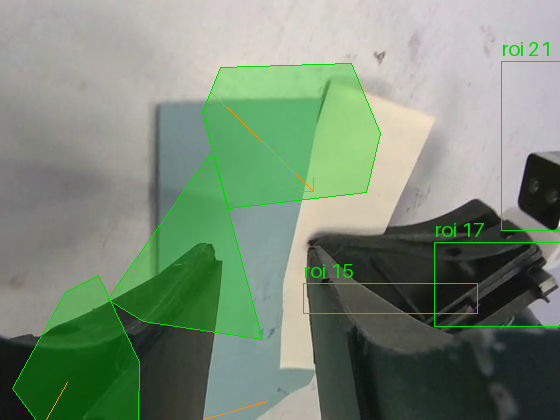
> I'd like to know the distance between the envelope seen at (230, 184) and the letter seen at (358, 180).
3.2 inches.
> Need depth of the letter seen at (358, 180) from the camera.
9.5 inches.
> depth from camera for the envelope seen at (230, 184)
7.7 inches.
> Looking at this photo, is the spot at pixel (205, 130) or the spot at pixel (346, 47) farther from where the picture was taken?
The spot at pixel (346, 47).
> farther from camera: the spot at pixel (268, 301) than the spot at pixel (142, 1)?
Yes.
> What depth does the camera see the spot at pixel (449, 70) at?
12.2 inches.
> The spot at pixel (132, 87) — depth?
5.8 inches.
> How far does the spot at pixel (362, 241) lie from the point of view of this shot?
9.7 inches.
